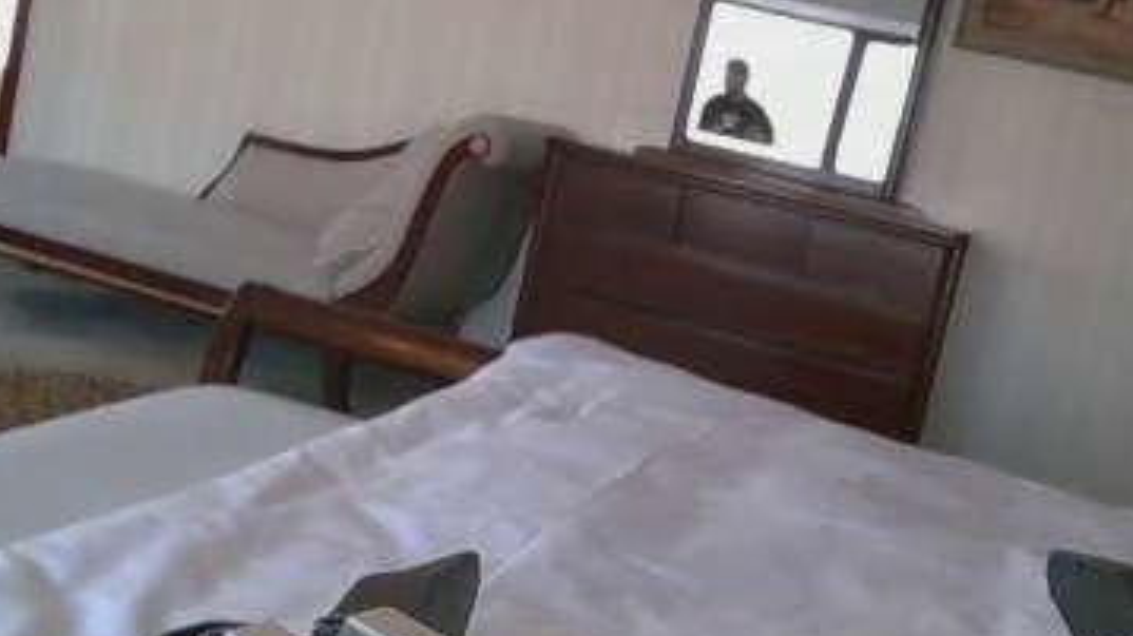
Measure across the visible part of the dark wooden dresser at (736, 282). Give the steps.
Actual size ≈ 110.7 cm
Edges: (537, 233), (940, 332)
Size in pixels = sqrt((940 - 537)^2 + (332 - 233)^2) = 415 px
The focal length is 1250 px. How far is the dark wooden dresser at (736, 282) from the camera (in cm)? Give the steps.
Distance from the camera = focal length * actual size / size in pixels = 1250 * 110.7 / 415 = 333.4 cm
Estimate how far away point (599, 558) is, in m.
1.03
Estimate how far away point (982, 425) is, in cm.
364.5
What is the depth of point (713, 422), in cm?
158.8
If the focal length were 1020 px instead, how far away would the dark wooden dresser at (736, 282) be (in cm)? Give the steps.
Distance from the camera = focal length * actual size / size in pixels = 1020 * 110.7 / 415 = 272.1 cm
